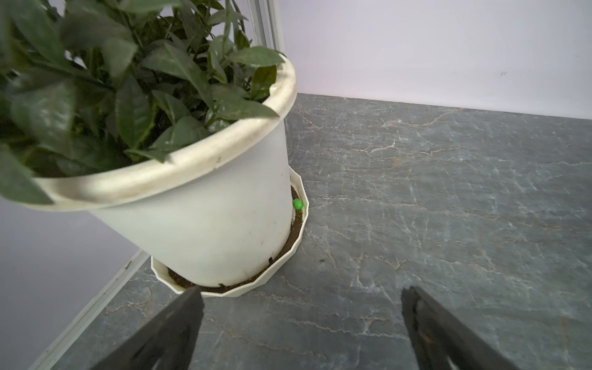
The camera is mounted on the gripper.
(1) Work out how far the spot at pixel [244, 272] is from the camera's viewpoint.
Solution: ~174 millimeters
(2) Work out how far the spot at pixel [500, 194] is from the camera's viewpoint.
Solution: ~223 millimeters
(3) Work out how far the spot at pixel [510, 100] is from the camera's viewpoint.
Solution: ~336 millimeters
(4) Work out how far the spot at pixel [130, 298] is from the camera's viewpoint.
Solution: ~193 millimeters
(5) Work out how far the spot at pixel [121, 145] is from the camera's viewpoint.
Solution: ~91 millimeters
